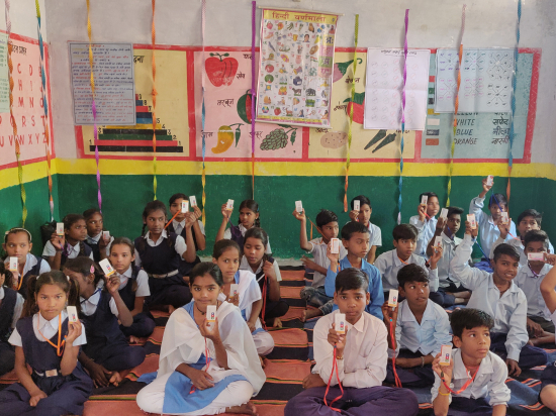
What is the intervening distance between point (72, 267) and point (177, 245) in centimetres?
108

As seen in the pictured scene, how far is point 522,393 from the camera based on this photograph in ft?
8.78

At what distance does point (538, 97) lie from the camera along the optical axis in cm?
488

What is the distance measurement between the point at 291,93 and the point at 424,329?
2.79m

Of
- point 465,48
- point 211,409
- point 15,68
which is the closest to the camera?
point 211,409

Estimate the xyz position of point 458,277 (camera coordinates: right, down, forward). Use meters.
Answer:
(1.17, 0.45, 3.15)

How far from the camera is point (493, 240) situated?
4.58 m

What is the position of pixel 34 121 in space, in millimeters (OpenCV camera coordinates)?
(-2140, -760, 4427)

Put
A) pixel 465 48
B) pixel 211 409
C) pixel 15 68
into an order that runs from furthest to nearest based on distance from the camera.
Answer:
pixel 465 48
pixel 15 68
pixel 211 409

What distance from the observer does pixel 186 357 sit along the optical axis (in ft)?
8.53

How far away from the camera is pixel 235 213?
16.1 ft

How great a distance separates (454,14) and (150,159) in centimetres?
326

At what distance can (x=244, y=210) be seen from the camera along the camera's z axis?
13.3 feet

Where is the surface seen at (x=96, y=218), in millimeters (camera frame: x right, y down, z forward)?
(-1489, 89, 4095)

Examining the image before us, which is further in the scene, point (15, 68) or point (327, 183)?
point (327, 183)

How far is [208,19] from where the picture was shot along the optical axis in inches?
184

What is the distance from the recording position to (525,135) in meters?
4.94

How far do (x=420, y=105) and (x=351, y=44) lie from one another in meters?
0.90

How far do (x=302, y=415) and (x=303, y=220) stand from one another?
2032 millimetres

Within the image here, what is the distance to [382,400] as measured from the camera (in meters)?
2.34

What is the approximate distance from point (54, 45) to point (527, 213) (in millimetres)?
4481

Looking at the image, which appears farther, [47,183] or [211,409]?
[47,183]

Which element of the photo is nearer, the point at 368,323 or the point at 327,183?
the point at 368,323
